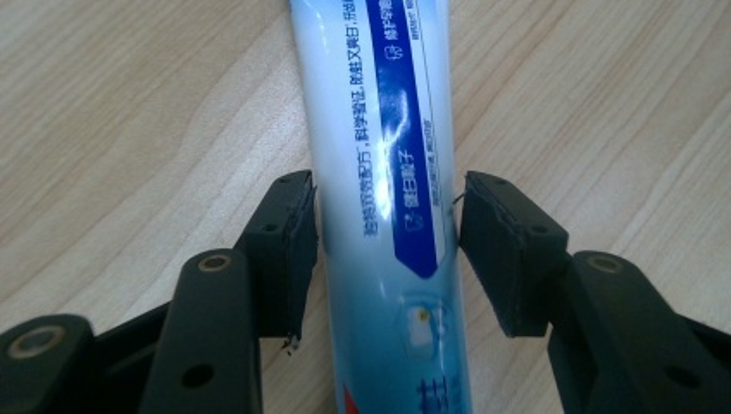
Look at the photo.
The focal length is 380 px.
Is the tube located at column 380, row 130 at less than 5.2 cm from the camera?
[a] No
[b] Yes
a
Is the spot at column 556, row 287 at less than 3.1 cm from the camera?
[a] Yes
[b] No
b
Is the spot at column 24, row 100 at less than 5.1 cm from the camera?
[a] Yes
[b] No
b
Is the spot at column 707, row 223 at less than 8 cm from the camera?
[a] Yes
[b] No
b
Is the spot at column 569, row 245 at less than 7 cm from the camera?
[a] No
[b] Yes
a
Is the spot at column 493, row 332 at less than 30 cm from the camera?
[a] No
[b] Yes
b
